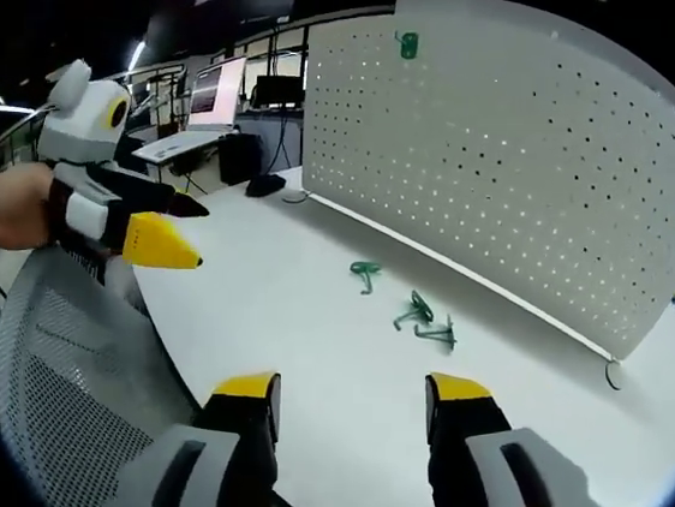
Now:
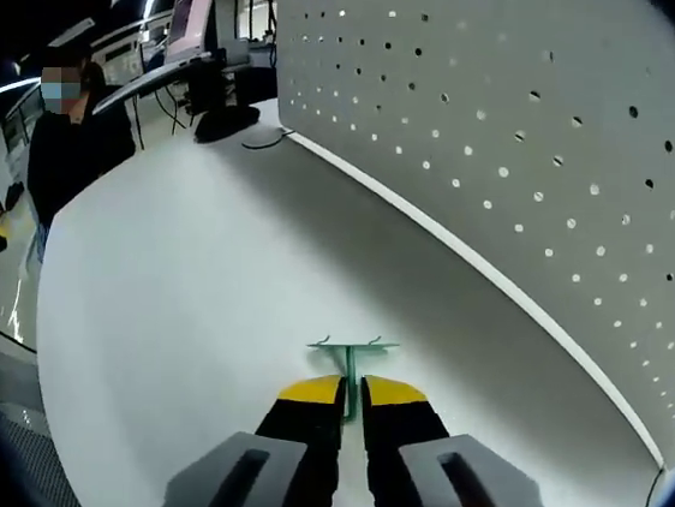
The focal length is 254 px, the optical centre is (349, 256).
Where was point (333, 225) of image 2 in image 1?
[348, 235]
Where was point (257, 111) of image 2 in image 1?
[283, 179]
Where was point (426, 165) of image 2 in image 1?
[387, 206]
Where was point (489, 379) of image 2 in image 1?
[426, 282]
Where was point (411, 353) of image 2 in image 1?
[390, 274]
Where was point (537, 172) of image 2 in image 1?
[430, 200]
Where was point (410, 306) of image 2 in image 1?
[386, 260]
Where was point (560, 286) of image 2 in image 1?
[453, 244]
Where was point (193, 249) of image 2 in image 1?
[281, 246]
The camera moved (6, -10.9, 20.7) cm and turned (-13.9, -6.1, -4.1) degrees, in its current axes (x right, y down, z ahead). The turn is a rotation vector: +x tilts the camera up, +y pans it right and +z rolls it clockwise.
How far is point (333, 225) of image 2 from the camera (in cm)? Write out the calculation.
Match in image 1: (348, 235)
Lens distortion: small
Without the rotation = (348, 235) rotated by (13.9, 6.1, 4.1) degrees = (380, 171)
Shift in y = 171 - 225 = -54 px
Pixels from centre = 171 - 256 = -85 px
Depth = (focal length * move down - pixels from centre * move ahead) / shift = (254 * (-10.9) - (-85) * 20.7) / (-54) = (-2768.6 - (-1759.5)) / (-54) = -1009.1 / (-54) = 18.7 cm
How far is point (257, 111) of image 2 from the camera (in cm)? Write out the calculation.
Match in image 1: (283, 179)
Lens distortion: too large to triangulate
Depth by eye: about 31.5 cm
